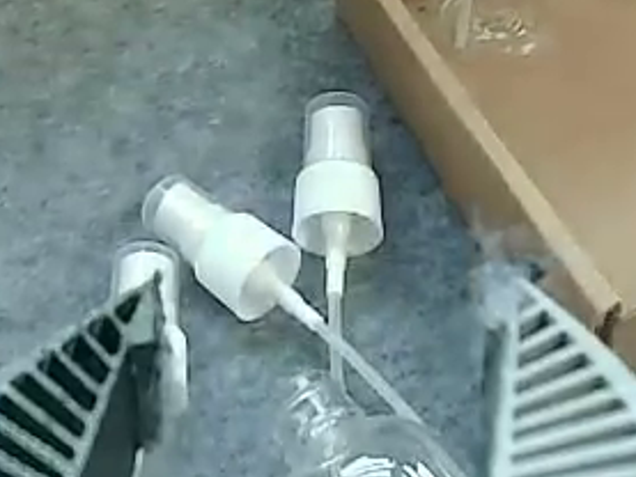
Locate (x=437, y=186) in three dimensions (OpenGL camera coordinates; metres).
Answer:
(0.032, 0.014, -0.286)

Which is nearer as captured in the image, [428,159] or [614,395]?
[614,395]

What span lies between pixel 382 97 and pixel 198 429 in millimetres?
114

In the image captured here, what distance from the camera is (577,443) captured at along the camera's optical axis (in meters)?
0.11

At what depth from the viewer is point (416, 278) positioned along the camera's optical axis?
0.27 m

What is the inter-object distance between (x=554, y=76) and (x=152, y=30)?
0.13 meters

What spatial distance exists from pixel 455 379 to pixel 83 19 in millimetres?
177

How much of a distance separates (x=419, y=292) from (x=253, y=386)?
0.158ft

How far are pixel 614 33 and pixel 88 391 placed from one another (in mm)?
241

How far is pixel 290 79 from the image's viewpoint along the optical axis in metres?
0.32

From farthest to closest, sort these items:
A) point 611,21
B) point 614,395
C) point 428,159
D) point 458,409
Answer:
point 611,21 → point 428,159 → point 458,409 → point 614,395

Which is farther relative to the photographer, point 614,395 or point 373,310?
point 373,310

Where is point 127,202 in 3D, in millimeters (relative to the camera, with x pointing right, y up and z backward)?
(-54, 10, -292)

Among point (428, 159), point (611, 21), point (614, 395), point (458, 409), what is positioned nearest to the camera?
point (614, 395)

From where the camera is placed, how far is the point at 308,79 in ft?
1.03

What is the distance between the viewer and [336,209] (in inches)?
10.24

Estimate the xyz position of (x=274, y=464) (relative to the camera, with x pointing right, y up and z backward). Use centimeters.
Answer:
(-1.0, -5.2, -24.4)

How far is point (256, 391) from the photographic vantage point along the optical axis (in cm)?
25.5

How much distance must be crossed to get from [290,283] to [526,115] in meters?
0.09

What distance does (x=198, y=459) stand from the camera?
24.6 cm

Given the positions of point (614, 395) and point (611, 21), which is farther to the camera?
point (611, 21)

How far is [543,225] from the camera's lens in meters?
0.23

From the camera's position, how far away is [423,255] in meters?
0.27
